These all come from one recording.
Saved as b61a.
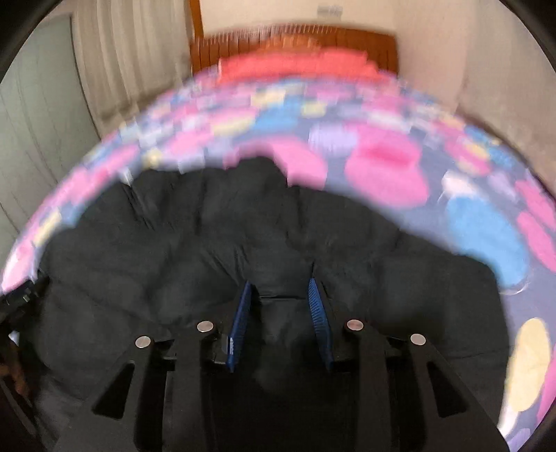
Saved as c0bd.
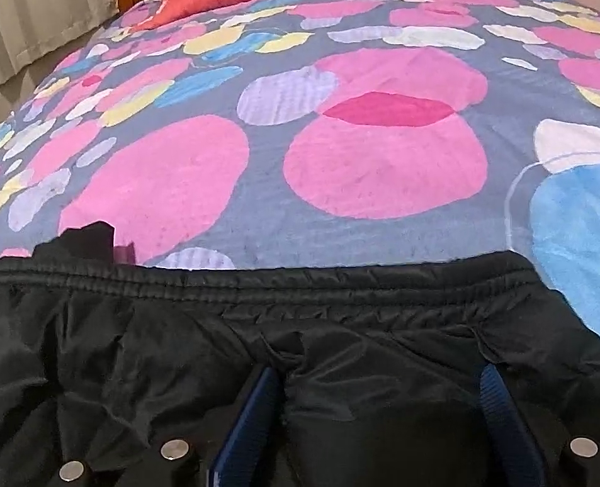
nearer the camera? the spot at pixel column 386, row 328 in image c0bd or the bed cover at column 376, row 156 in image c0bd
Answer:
spot at pixel column 386, row 328 in image c0bd
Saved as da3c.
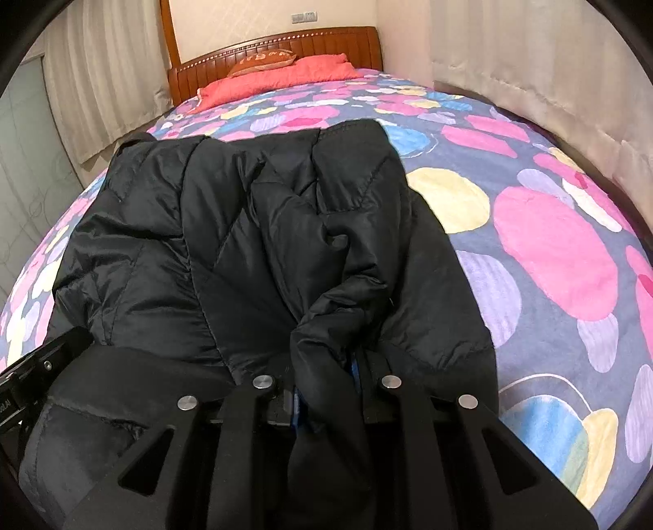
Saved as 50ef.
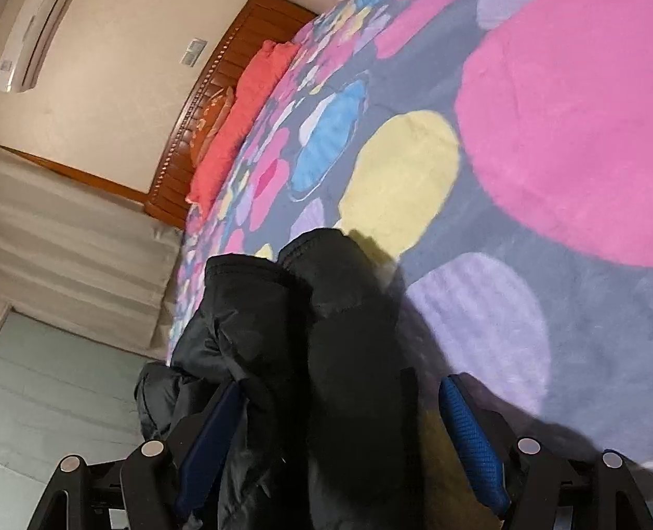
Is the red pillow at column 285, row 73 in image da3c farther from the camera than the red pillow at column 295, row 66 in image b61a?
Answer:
yes
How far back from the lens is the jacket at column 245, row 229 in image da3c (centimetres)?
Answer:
13.2
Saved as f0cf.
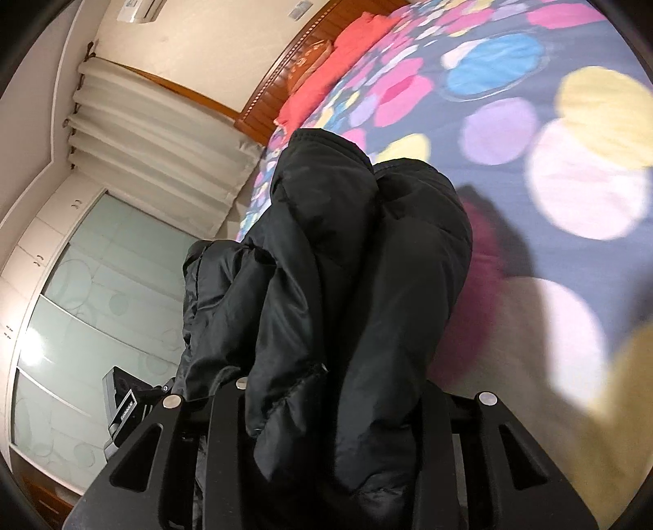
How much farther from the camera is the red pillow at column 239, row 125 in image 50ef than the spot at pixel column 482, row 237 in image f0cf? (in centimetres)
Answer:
105.8
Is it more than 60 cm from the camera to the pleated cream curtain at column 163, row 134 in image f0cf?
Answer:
yes
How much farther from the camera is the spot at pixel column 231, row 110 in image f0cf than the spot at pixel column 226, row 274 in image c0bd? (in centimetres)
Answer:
130.9
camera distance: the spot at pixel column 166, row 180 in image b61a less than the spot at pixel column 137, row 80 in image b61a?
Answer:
yes
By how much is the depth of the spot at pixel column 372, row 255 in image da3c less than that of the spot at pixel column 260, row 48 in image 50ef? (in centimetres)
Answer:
124.2
